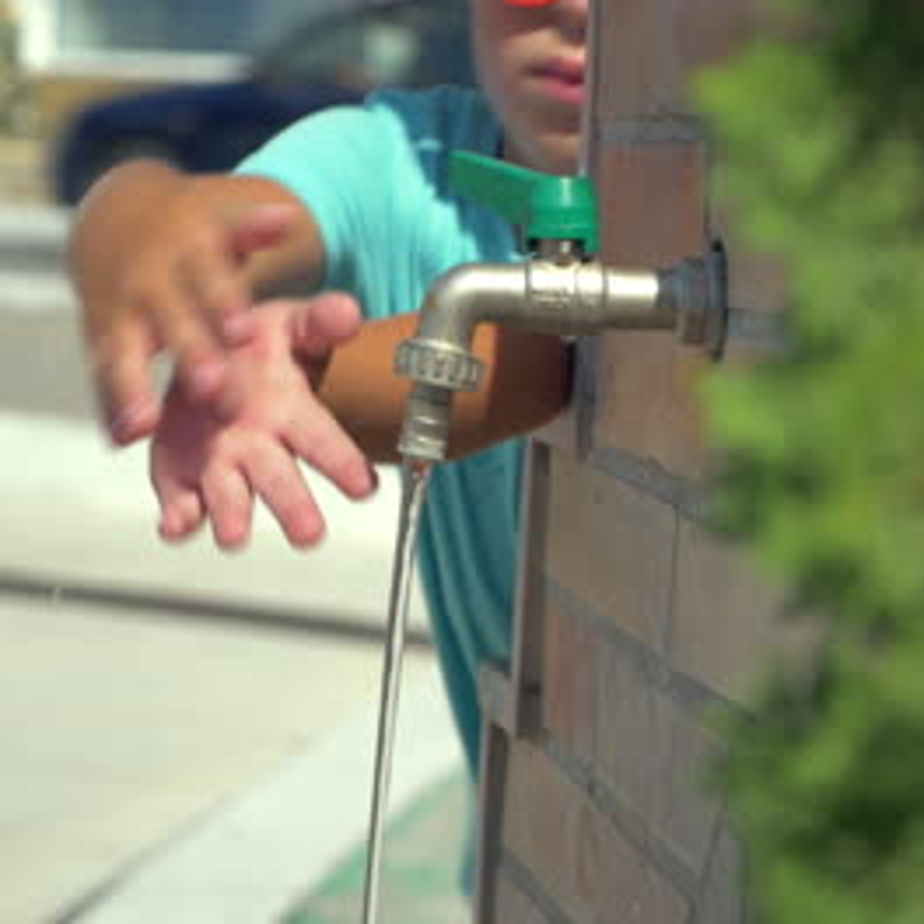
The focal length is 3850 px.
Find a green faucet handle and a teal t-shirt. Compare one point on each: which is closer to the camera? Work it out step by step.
Green faucet handle: pixel (530, 197), depth ~ 140.4 cm
Teal t-shirt: pixel (386, 278), depth ~ 176.8 cm
Comparison: 140.4 < 176.8
Answer: green faucet handle
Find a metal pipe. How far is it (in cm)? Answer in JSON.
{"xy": [540, 313], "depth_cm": 133.8}
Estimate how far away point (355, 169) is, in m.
1.744
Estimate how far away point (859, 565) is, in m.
0.845
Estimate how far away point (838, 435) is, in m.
0.842
